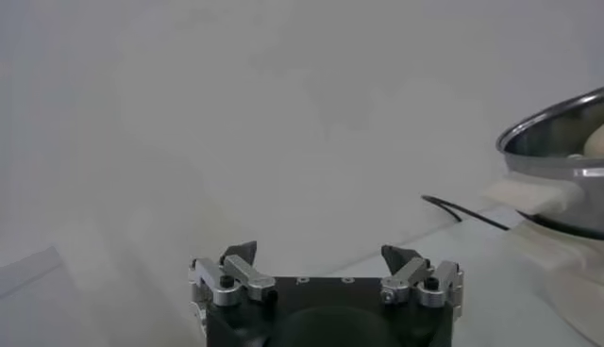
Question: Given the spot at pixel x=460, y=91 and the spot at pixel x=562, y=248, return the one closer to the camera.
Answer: the spot at pixel x=562, y=248

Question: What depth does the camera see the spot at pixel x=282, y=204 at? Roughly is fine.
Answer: 0.65 m

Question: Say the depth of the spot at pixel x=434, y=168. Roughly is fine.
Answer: 0.67 m

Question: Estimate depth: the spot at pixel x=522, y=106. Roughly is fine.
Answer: 0.65 m

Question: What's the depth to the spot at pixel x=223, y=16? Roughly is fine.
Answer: 0.58 m

